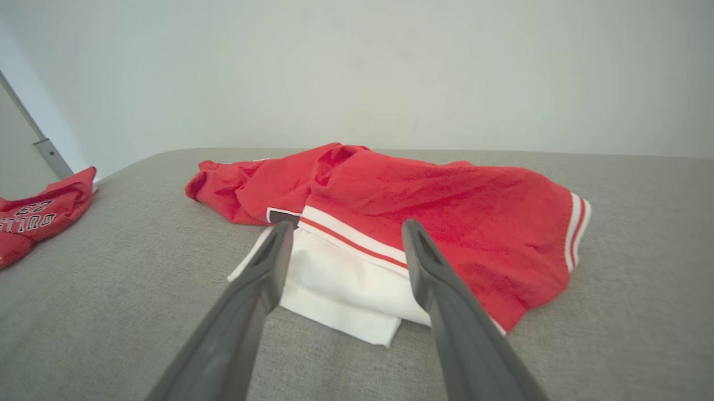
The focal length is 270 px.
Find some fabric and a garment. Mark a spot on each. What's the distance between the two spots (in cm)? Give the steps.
Fabric: pixel (110, 293), depth ≈ 23.6 cm
Garment: pixel (502, 219), depth ≈ 18.7 cm
Offset across the image ≈ 33.0 cm
Depth offset = 23.6 - 18.7 = 4.9 cm
Straight-line distance = √(offset across the image² + depth offset²) = √(33.0² + 4.9²) = 33.4 cm
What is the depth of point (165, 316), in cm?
20.8
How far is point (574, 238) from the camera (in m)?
0.18
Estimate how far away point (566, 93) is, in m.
0.44
